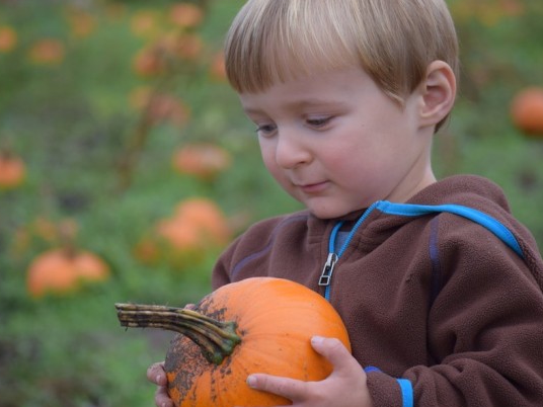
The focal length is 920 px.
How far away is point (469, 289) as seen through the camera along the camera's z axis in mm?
1804

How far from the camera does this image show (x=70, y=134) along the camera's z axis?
793 centimetres

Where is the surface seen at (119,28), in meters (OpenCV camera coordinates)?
(-1.86, -2.13, 11.20)

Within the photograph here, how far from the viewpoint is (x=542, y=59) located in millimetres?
8973

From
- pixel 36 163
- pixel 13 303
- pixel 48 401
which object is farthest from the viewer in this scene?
pixel 36 163

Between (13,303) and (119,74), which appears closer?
(13,303)

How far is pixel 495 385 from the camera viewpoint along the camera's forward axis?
1.73 meters

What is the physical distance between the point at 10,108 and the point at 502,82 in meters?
4.58

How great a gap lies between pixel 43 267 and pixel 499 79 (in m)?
4.86

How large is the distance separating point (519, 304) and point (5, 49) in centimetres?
879

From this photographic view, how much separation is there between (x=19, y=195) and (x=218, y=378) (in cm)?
492

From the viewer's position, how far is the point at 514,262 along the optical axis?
183 centimetres

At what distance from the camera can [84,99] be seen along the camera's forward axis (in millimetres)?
8847

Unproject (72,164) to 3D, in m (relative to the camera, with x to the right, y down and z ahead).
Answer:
(-1.54, -0.30, 7.12)

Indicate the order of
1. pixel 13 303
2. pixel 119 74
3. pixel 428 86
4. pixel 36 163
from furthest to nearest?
pixel 119 74 → pixel 36 163 → pixel 13 303 → pixel 428 86

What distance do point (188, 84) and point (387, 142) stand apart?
3.61 metres

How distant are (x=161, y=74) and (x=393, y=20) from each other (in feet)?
18.5

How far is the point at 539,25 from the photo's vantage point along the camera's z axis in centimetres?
983

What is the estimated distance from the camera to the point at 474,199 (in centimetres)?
196

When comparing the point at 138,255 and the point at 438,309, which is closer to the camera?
the point at 438,309

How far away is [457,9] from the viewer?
925cm

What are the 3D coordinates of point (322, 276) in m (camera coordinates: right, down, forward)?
(0.11, 0.16, 2.06)

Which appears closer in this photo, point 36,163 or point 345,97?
point 345,97
